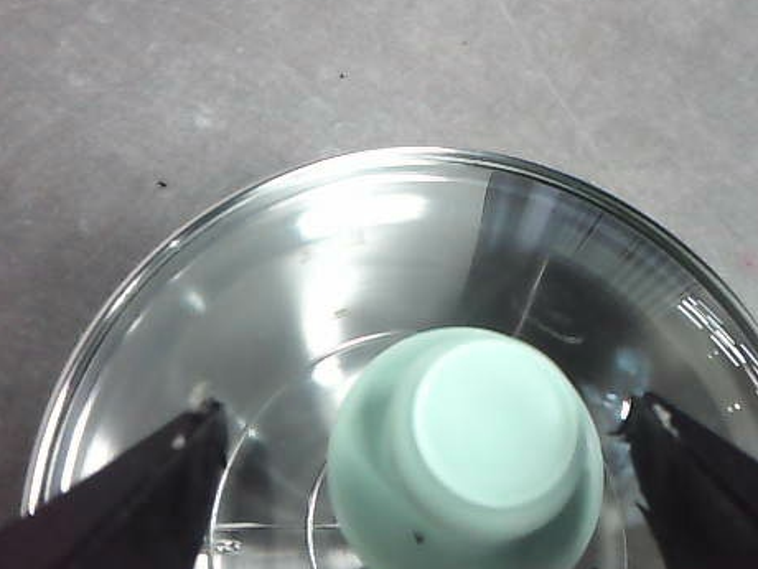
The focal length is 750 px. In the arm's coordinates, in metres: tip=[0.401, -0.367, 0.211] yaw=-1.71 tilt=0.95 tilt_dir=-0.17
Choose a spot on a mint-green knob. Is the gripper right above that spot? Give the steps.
Mint-green knob: pixel (468, 462)
Spot straight below the gripper: (435, 420)
Offset right in the image ≈ 0.004 m
Offset up in the image ≈ -0.009 m
Image right, in the arm's axes = (cos(yaw), sin(yaw)) = (cos(-1.71), sin(-1.71)) = (-0.139, -0.990)
Image up, in the arm's axes = (-sin(yaw), cos(yaw)) = (0.990, -0.139)
Move = offset right × image right + offset up × image up = 0.004 × (-0.139, -0.990) + (-0.009) × (0.990, -0.139) = (-0.009, -0.003) m
Target = tip + move = (0.401, -0.367) + (-0.009, -0.003) = (0.392, -0.370) m
Length of the move = √((-0.009)² + (-0.003)²) = 0.009 m
Lined up (within 0.02 m)? 0.009 < 0.02, so yes
